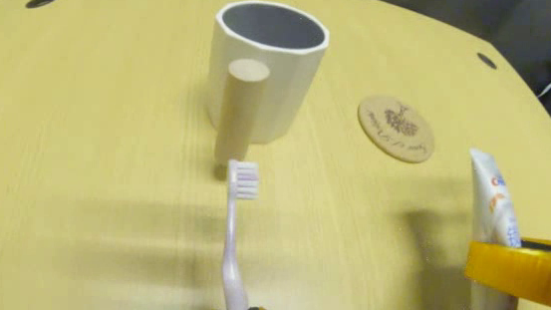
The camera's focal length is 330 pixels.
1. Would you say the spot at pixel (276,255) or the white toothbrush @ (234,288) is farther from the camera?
spot at pixel (276,255)
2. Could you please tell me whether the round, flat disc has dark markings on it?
Yes, it does.
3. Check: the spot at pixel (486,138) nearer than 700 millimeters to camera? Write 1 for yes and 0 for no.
1
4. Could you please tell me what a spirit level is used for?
A spirit level is used to check whether a surface is perfectly horizontal or vertical.
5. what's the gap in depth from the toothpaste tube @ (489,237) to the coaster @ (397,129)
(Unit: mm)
160
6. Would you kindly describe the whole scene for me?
A pale toothbrush points toward a white cup with a grey inside, which has a beige cylindrical part on its near side. To the right are a round tan coaster with dark markings and a toothpaste tube beside an orange-yellow part at the edge of the view. Everything is seen over a light yellowish, wood-like surface.
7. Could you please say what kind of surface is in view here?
A light yellowish, wood-like tabletop.
